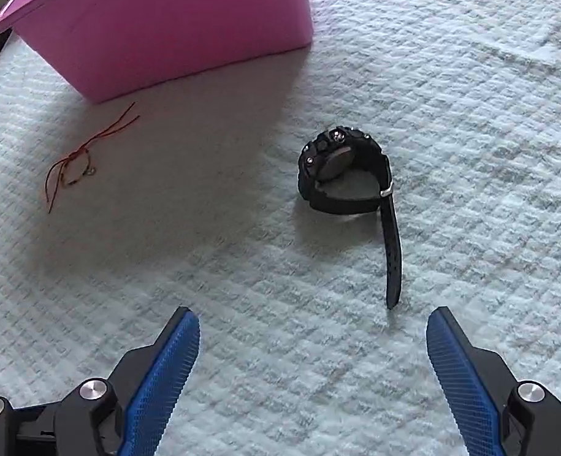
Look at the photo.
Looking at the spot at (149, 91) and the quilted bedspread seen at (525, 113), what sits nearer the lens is the quilted bedspread seen at (525, 113).
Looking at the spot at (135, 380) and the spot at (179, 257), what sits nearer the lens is the spot at (135, 380).
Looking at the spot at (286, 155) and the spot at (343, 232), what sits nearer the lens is the spot at (343, 232).
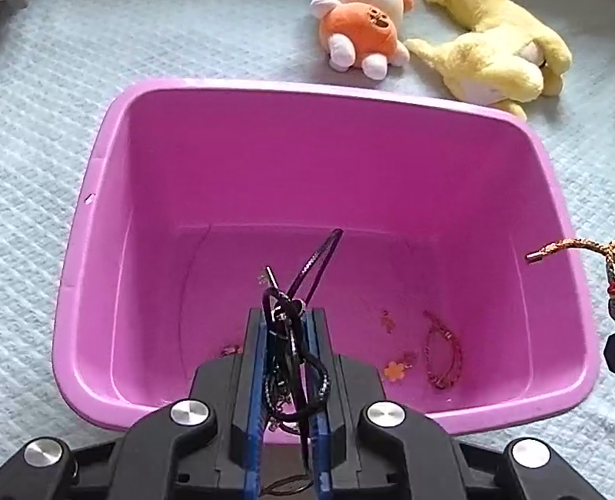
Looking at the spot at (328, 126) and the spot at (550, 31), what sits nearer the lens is the spot at (328, 126).
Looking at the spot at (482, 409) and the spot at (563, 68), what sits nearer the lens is the spot at (482, 409).
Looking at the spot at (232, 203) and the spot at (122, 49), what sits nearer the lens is the spot at (232, 203).
